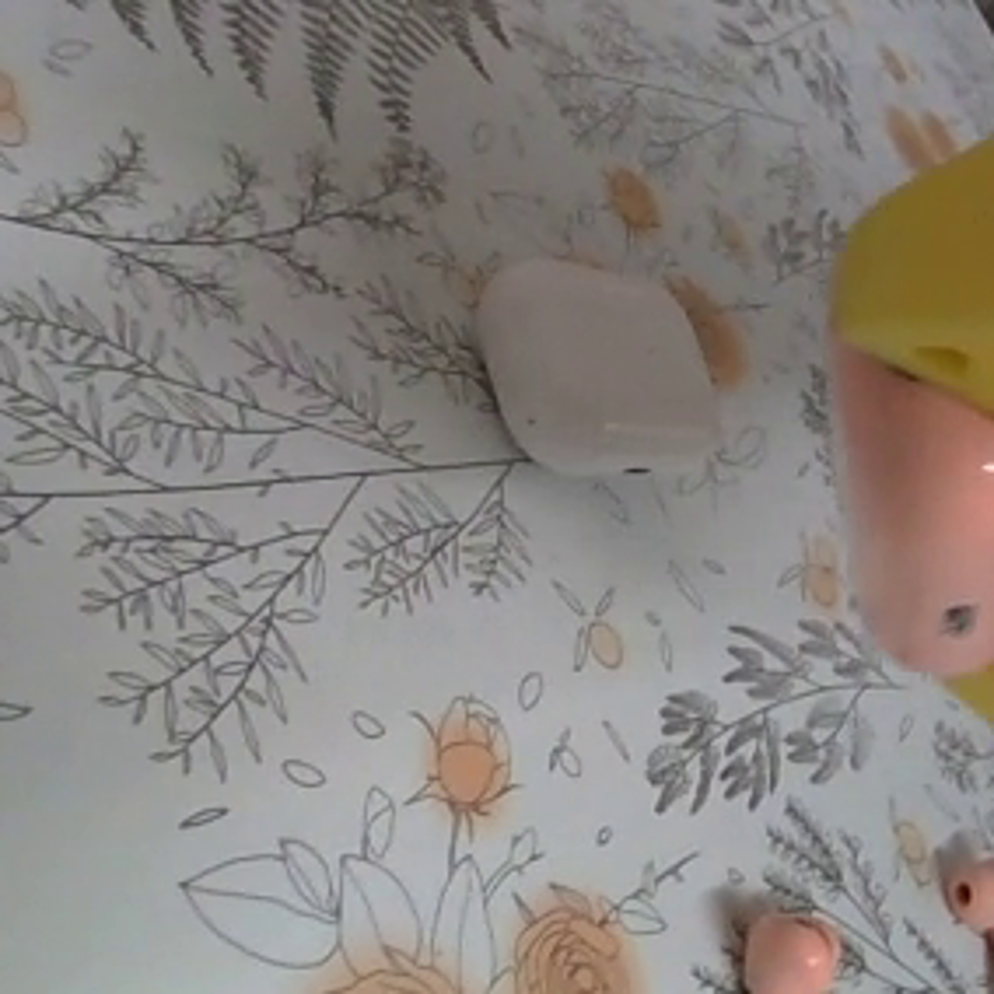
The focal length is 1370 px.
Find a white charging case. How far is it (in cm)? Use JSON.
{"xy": [593, 362], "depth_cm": 26.6}
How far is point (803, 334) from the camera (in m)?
0.39
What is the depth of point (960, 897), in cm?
29.9
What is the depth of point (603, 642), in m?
0.26
